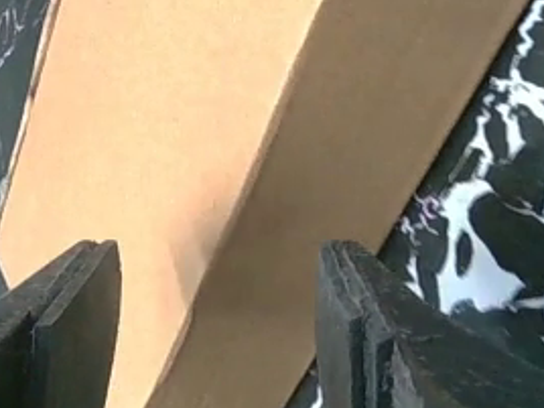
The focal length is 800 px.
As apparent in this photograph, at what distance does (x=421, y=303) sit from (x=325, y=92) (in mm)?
53

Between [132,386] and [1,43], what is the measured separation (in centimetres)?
24.8

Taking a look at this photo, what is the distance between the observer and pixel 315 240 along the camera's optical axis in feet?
0.565

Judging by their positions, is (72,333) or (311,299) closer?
(72,333)

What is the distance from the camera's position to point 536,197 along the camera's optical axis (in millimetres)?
161

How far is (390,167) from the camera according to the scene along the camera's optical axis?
168mm

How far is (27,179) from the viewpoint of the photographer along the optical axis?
0.744 feet

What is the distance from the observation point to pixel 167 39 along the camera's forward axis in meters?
0.168

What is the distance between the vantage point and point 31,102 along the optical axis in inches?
8.92

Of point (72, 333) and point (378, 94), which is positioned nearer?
point (72, 333)

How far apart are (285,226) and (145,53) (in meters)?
0.050

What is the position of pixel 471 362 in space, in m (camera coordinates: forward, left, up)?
(0.084, -0.021, -0.016)

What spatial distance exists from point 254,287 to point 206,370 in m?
0.026

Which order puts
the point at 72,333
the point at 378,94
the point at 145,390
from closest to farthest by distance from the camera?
the point at 72,333 < the point at 378,94 < the point at 145,390

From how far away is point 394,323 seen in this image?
0.097 m

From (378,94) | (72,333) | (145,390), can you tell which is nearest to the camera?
(72,333)

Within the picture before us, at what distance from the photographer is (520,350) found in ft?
0.545

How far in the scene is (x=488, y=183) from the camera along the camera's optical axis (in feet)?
0.556

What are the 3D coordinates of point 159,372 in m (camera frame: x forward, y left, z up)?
(0.181, 0.025, -0.038)

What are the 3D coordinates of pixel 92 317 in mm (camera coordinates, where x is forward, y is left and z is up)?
(125, 28, -18)

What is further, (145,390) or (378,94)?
(145,390)

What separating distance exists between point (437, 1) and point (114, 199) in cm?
8.9
